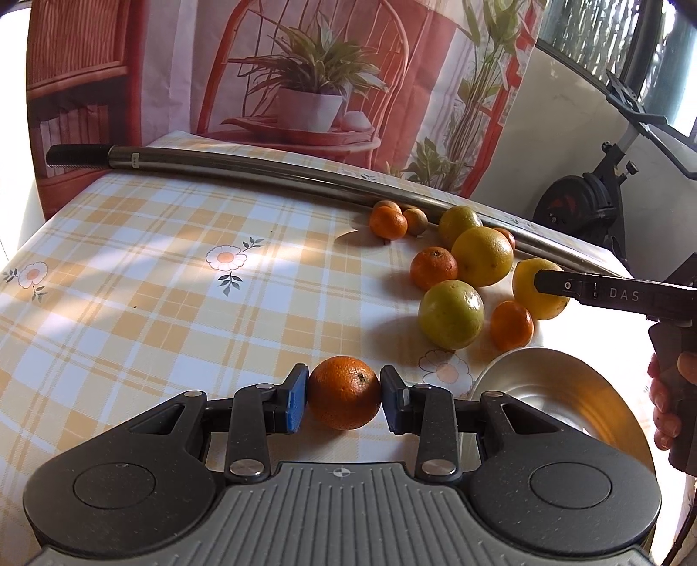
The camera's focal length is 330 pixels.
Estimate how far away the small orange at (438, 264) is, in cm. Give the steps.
Actual size ≈ 3.8 cm
Endpoints: (410, 275), (454, 258)
Size in the image = √((454 − 410)² + (275 − 258)²) = 47 px
Depth = focal length × actual size / size in the image = 330 × 3.8 / 47 = 26.7 cm
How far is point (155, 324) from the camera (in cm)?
17.6
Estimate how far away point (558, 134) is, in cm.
115.1
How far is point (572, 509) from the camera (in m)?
0.039
